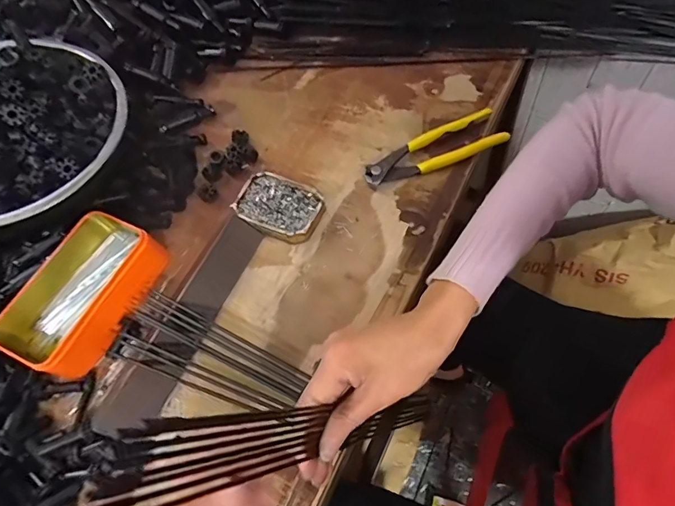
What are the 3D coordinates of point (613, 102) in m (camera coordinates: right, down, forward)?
(0.231, -0.126, 0.335)

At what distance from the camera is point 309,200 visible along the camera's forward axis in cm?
46.4

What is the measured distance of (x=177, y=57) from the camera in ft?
1.851

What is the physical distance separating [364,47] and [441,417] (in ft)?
2.709

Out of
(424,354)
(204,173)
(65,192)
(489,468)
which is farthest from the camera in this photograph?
(489,468)

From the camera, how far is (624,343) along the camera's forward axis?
48.8 centimetres

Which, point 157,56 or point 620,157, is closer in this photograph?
point 620,157

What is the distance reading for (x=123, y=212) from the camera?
1.644ft

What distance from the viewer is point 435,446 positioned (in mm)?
999

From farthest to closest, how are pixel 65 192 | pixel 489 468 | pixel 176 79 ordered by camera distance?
pixel 489 468 → pixel 176 79 → pixel 65 192

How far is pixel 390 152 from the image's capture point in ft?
1.597

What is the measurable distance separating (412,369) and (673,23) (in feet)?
1.766

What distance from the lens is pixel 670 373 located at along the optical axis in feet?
0.793

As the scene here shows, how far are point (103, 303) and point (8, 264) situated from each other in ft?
0.434

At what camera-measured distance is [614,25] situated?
19.69 inches

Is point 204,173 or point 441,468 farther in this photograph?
point 441,468

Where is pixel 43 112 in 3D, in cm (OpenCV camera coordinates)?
(-27.2, -13.2, 44.6)

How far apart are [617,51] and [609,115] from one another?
23.0cm

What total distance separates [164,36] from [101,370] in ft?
1.311

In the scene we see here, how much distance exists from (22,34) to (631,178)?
66.1 cm

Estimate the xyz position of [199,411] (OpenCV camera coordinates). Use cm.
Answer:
(-11.8, 13.9, 40.0)

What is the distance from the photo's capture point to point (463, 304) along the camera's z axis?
12.43 inches

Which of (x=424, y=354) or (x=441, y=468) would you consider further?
(x=441, y=468)
